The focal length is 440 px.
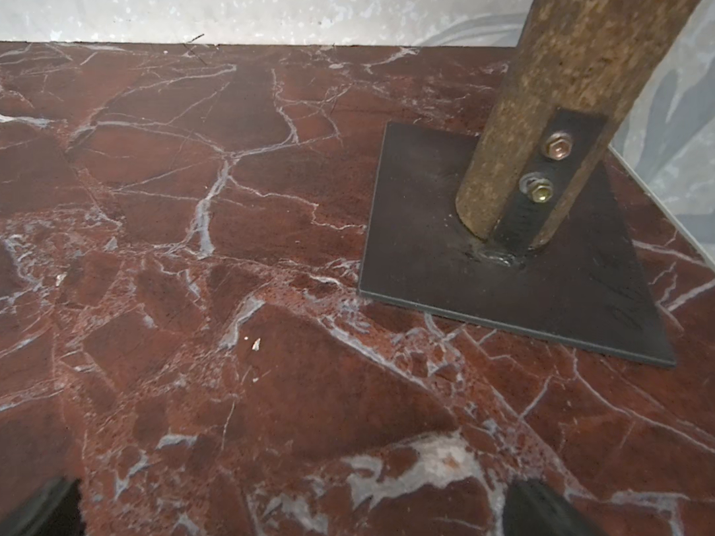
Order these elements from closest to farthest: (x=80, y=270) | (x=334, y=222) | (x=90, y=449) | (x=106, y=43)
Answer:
(x=90, y=449), (x=80, y=270), (x=334, y=222), (x=106, y=43)

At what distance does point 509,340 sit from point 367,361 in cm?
6.9

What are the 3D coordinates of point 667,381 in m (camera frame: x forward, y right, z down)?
(0.224, 0.135, 0.046)

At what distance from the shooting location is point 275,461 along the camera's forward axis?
0.560ft

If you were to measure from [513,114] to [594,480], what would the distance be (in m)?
0.141

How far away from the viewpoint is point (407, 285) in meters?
0.229

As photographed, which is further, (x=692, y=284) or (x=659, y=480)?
(x=692, y=284)

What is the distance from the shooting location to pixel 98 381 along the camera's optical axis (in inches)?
6.87

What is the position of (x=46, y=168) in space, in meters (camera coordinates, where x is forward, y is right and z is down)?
(0.243, -0.189, -0.056)

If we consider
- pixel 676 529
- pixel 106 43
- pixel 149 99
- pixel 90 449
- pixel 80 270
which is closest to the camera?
pixel 90 449

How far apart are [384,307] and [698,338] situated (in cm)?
15.0

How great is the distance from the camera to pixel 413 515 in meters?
0.169

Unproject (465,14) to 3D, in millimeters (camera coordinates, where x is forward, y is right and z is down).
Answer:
(434, 100, -227)

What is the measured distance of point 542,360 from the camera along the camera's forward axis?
219mm

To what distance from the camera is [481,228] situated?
0.819 ft

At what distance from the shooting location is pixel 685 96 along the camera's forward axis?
356 millimetres

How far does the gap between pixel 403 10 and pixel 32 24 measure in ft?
1.115

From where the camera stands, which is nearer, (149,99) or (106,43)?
(149,99)

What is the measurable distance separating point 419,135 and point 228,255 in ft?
0.521

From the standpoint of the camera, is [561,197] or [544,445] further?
[561,197]

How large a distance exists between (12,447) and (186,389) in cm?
6.6

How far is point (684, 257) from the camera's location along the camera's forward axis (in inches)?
10.92

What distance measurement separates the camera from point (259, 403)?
7.18 inches
